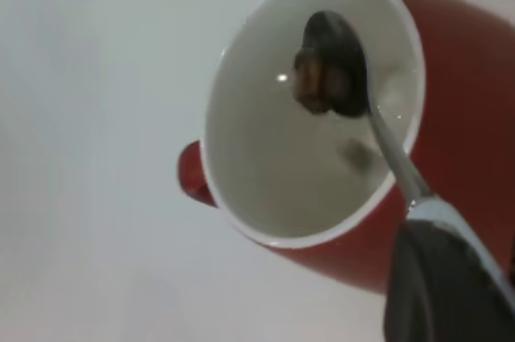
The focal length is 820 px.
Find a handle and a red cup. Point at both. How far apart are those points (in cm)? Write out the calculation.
Handle: pixel (190, 170), depth ~ 27.6 cm
Red cup: pixel (483, 109), depth ~ 20.8 cm
Offset in the image plane ~ 7.4 cm
Depth offset = 27.6 - 20.8 = 6.8 cm
Distance = sqrt(offset in the image plane**2 + depth offset**2) = sqrt(7.4**2 + 6.8**2) = 10.0 cm
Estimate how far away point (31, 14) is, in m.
0.54
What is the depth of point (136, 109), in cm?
42.2
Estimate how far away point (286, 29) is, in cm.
24.2
